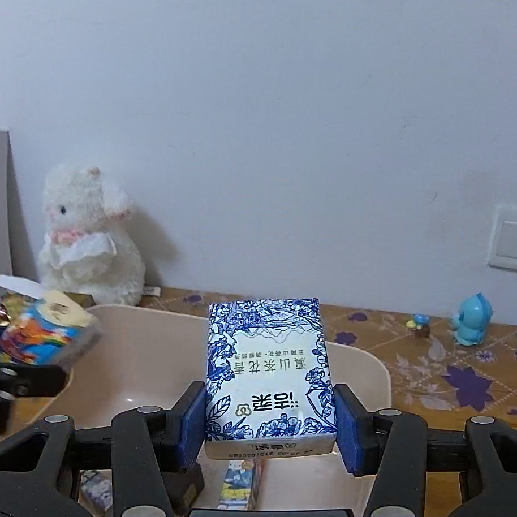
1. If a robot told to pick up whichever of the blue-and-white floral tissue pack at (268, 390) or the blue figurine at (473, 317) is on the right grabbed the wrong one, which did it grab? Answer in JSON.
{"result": "the blue-and-white floral tissue pack"}
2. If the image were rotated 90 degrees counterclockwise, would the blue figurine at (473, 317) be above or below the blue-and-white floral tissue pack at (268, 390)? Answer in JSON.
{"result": "above"}
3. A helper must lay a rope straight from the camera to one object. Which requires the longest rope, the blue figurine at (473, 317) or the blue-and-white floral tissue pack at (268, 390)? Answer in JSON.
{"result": "the blue figurine"}
